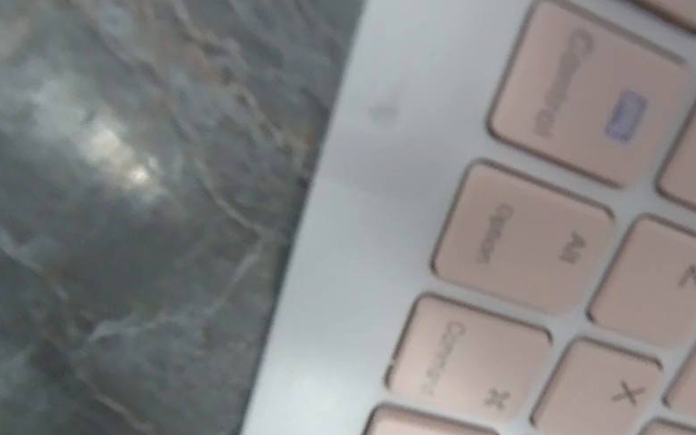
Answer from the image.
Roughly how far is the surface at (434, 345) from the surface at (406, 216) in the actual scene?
16 millimetres
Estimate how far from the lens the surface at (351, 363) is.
73 millimetres
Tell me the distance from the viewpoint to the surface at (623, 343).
69 millimetres
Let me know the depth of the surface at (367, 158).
65 millimetres
